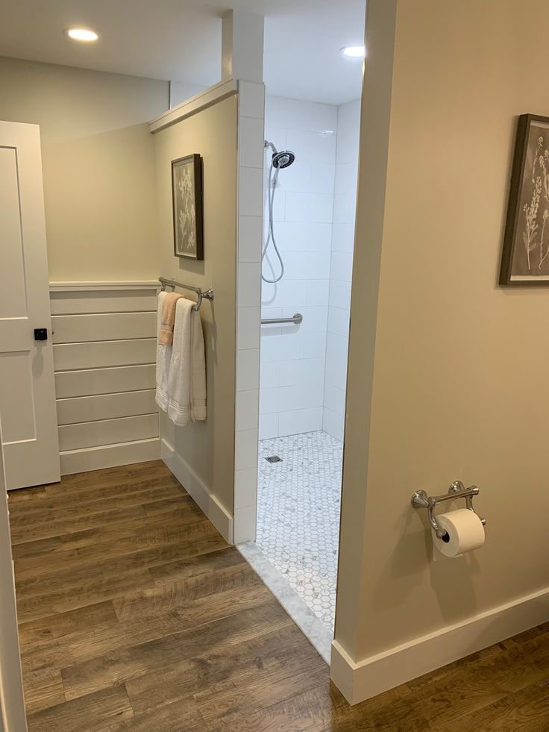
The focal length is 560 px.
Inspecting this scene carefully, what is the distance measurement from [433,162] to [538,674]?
70.4 inches

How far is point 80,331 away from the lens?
3336 millimetres

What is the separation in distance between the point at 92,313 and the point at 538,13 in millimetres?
2645

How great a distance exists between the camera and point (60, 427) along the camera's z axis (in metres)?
3.40

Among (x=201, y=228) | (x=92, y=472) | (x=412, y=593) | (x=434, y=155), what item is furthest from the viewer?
(x=92, y=472)

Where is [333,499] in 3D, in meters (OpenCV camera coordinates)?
(0.35, 0.79, 3.27)

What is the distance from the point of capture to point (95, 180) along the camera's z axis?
3242 millimetres

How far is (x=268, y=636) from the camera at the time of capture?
215 cm

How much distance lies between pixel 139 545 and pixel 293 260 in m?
2.15

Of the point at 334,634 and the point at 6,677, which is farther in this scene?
the point at 334,634

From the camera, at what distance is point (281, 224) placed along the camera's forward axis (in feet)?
12.5

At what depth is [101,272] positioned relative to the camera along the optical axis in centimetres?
336

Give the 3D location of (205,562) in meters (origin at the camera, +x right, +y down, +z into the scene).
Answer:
(-0.32, 0.92, 2.61)

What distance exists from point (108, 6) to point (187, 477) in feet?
7.67

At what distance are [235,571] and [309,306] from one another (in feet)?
6.82

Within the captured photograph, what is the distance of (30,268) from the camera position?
10.0ft

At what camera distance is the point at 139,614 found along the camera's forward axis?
227cm

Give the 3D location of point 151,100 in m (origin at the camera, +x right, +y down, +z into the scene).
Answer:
(-0.72, -1.56, 3.27)

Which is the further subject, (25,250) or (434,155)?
(25,250)

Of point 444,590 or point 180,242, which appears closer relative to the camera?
point 444,590

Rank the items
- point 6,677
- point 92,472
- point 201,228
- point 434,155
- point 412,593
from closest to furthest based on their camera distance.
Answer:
point 6,677 → point 434,155 → point 412,593 → point 201,228 → point 92,472

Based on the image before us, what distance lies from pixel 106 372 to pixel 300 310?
4.67 feet

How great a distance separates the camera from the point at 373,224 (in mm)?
1563
